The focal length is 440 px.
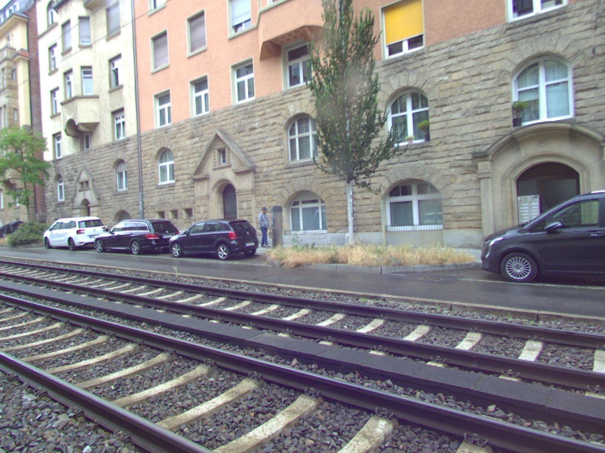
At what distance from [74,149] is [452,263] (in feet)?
90.6

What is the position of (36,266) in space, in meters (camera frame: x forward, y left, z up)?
(14.48, 9.39, -1.39)

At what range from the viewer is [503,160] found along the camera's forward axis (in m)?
14.5

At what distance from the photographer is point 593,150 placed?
43.7 feet

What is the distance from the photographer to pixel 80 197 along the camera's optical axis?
28987mm

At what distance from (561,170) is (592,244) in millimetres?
5695

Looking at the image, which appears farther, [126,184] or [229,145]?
[126,184]

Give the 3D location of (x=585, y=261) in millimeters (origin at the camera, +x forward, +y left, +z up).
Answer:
(9398, -5538, -669)

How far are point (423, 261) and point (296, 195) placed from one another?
8.28 metres

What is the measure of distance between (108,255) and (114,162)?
32.3 ft

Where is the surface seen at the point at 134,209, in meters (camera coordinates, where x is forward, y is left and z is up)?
(25.67, 10.25, 0.99)

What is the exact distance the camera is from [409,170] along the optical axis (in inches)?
635

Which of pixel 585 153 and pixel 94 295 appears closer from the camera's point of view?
pixel 94 295

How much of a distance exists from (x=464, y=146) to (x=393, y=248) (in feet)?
13.9

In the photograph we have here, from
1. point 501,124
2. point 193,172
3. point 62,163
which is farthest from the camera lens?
point 62,163

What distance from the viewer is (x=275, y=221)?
1666 centimetres

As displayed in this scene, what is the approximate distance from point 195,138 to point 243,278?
44.4 ft

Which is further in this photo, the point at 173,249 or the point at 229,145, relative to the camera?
the point at 229,145

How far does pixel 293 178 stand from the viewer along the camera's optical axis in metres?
19.0

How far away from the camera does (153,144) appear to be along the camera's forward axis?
80.1 ft

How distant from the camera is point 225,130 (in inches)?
833

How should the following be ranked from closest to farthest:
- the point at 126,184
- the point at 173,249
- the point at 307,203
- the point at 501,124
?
the point at 501,124, the point at 173,249, the point at 307,203, the point at 126,184

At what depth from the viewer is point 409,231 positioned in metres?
16.7
